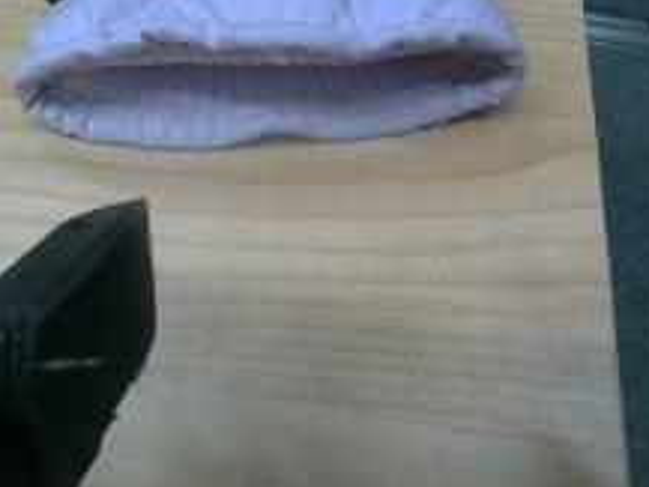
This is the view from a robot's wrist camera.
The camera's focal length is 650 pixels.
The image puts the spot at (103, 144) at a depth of sixteen centimetres.
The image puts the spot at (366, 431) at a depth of twelve centimetres.
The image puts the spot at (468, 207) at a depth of fifteen centimetres.
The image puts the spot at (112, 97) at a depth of sixteen centimetres.
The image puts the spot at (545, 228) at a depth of fourteen centimetres.
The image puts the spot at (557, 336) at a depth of thirteen centimetres.
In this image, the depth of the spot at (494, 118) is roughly seventeen centimetres.
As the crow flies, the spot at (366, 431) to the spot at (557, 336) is four centimetres.
